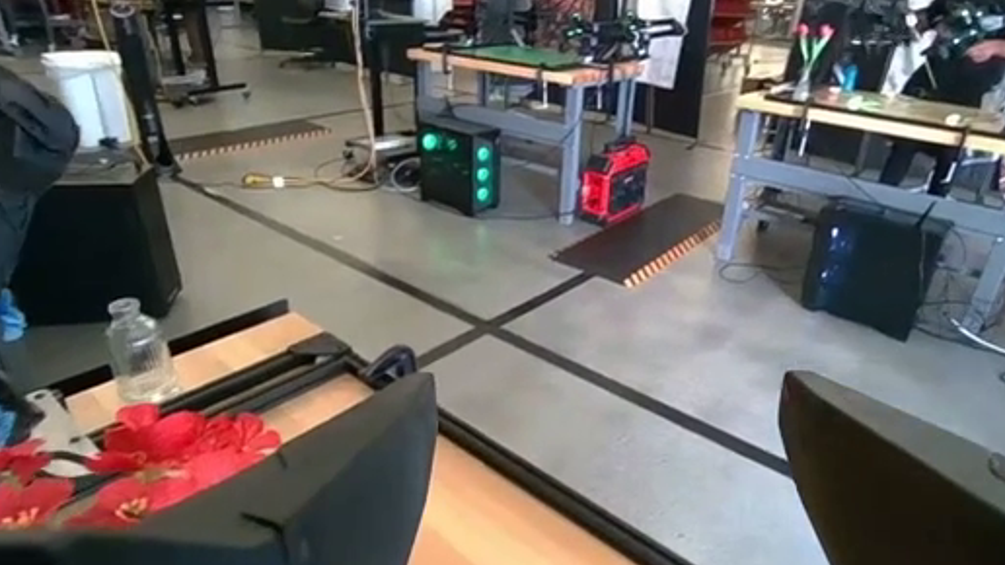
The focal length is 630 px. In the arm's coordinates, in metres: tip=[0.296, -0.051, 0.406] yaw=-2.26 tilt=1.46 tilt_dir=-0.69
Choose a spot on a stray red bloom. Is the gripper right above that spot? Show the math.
Stray red bloom: at (12, 507)
Where the gripper would land: below the image
Gap right in the image ≈ -0.199 m
Gap up in the image ≈ 0.075 m
Image right, in the arm's axes = (cos(yaw), sin(yaw)) = (cos(-2.26), sin(-2.26)) = (-0.636, -0.772)
Image up, in the arm's axes = (-sin(yaw), cos(yaw)) = (0.772, -0.636)
Move = gap right × image right + gap up × image up = -0.199 × (-0.636, -0.772) + 0.075 × (0.772, -0.636) = (0.184, 0.106) m
Target = tip + move = (0.296, -0.051) + (0.184, 0.106) = (0.480, 0.055) m
Length of the move = √(0.184² + 0.106²) = 0.212 m
Lined up (within 0.02 m)? 0.212 ≥ 0.02, so no
